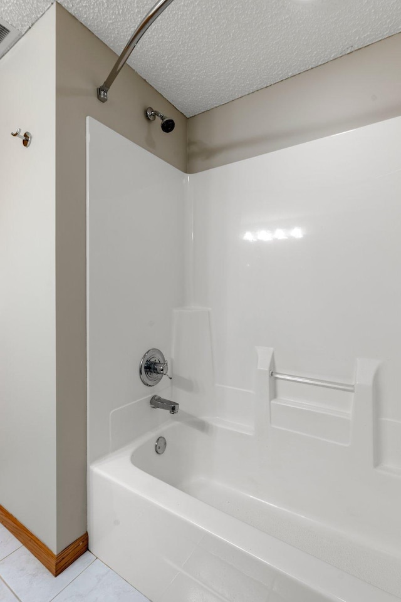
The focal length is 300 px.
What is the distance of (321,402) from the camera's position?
1468 mm

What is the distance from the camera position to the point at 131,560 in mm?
1130

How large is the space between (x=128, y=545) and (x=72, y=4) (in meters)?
2.16

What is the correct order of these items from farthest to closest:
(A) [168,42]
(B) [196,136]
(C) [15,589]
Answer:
(B) [196,136] > (A) [168,42] > (C) [15,589]

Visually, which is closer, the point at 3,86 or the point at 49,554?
the point at 49,554

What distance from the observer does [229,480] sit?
64.3 inches

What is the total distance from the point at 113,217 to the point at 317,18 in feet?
4.04

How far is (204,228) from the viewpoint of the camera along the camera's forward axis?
187cm

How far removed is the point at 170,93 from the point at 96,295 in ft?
4.28

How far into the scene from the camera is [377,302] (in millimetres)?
1353

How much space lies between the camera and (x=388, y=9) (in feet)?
4.03

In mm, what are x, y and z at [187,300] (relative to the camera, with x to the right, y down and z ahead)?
(-87, -4, 1918)

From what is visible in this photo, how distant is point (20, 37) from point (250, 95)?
3.88 feet

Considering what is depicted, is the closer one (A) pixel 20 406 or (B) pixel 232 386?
(A) pixel 20 406

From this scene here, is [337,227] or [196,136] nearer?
[337,227]

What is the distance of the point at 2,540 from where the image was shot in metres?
1.34

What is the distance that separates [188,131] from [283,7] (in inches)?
35.4

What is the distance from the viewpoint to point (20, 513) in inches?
53.0

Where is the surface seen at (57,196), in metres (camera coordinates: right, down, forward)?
(-0.57, -0.42, 1.18)

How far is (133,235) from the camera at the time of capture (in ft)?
5.01

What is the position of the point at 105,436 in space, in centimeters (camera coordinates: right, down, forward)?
(-44, 62, 136)

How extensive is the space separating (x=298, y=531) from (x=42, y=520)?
1.13 meters

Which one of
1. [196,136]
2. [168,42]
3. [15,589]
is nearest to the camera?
[15,589]
